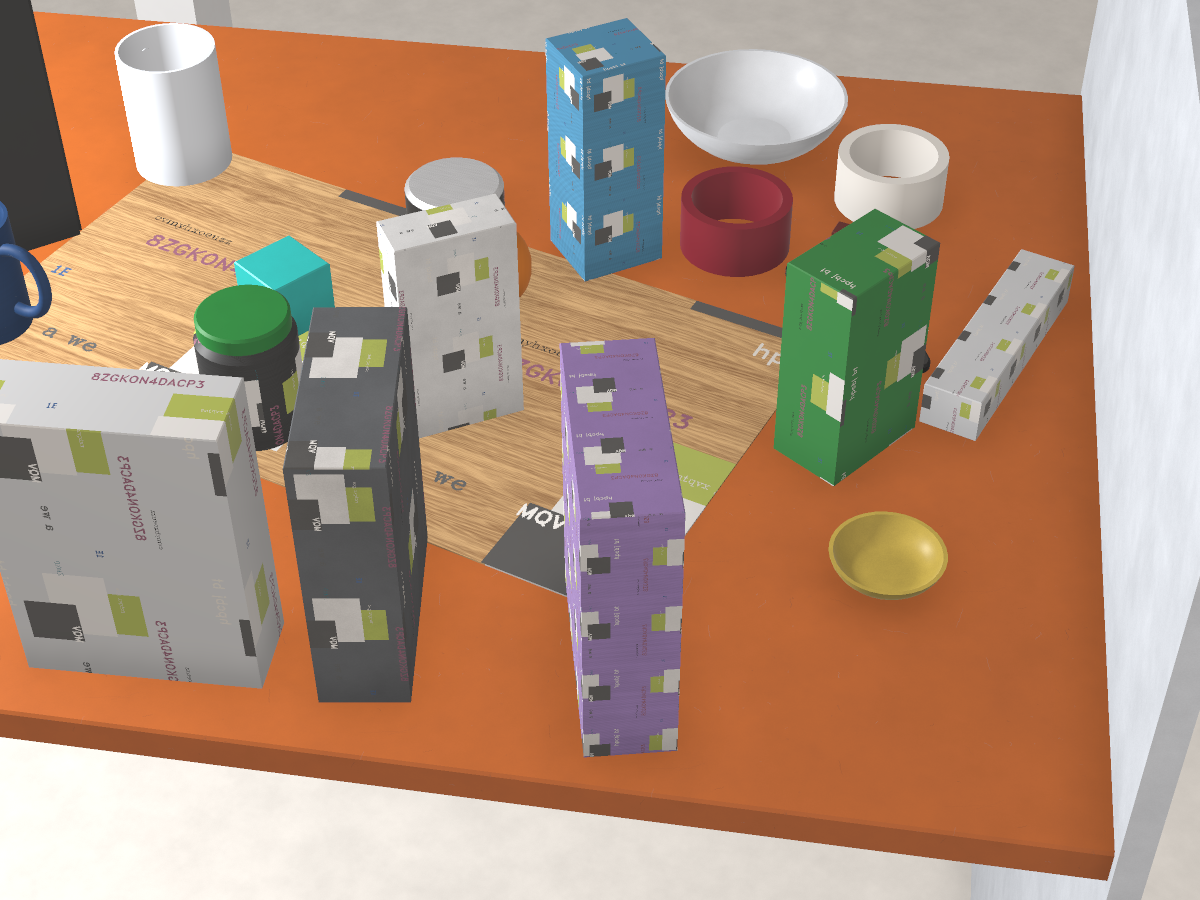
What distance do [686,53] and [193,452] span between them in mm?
2432

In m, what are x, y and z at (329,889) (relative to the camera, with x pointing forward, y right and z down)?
(2.090, -0.295, 0.479)

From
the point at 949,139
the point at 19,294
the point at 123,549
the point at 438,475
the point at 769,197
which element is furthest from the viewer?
the point at 949,139

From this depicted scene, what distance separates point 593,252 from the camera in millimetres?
1575

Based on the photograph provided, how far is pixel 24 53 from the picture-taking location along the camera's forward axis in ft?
4.99

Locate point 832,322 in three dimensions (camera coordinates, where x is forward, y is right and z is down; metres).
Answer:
(1.317, 0.160, -0.087)

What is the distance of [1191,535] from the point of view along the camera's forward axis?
1.02 meters

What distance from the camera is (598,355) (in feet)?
3.89

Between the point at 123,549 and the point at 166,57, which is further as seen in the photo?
the point at 166,57

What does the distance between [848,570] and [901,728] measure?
0.456 feet

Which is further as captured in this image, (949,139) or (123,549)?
(949,139)

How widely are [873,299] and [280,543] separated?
0.45 metres

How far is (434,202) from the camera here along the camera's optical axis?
5.304ft

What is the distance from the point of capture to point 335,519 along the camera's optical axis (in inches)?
44.88

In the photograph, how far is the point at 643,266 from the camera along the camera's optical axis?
1.61 m

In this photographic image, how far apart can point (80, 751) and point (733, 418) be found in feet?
3.65

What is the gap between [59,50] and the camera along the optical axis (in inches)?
74.00
